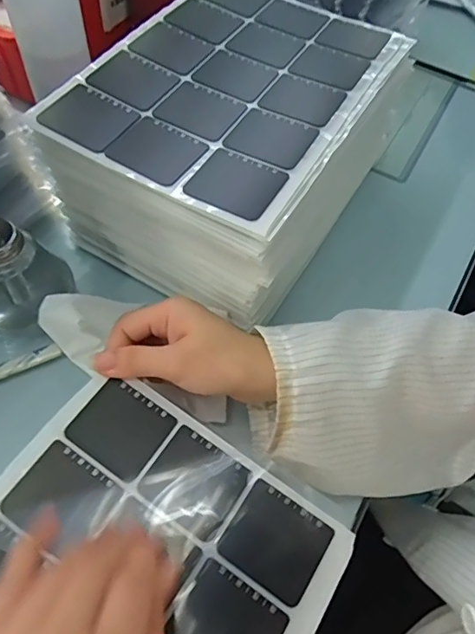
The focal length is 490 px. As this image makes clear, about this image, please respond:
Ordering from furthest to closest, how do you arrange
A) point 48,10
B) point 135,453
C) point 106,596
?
point 48,10, point 135,453, point 106,596

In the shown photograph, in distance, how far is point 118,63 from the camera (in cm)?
37.7

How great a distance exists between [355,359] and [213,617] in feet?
0.54

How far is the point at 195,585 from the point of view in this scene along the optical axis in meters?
0.28

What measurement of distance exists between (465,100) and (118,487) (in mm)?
603

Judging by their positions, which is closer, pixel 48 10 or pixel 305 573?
pixel 305 573

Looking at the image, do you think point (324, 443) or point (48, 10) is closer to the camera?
point (324, 443)

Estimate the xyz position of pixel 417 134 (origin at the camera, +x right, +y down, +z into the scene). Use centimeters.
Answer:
(21.3, -21.6, 57.1)

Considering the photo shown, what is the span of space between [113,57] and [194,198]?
0.16 metres

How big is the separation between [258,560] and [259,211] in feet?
0.68

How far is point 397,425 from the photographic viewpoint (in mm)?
317

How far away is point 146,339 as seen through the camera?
0.34 meters

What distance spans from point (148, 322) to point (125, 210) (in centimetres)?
9.2

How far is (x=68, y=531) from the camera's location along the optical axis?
28.4cm

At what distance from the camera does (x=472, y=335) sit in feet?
1.10

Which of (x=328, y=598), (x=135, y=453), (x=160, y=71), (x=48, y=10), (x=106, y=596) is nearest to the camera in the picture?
(x=106, y=596)

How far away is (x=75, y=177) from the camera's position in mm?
363

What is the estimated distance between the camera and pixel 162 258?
0.39 m

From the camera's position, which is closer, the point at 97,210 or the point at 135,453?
the point at 135,453

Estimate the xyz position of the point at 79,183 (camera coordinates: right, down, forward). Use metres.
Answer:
(-0.118, -0.100, 0.366)

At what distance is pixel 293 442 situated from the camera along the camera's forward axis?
295mm

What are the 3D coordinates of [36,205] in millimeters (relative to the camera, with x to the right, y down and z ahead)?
(-185, -103, 454)

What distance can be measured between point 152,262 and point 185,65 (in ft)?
0.53
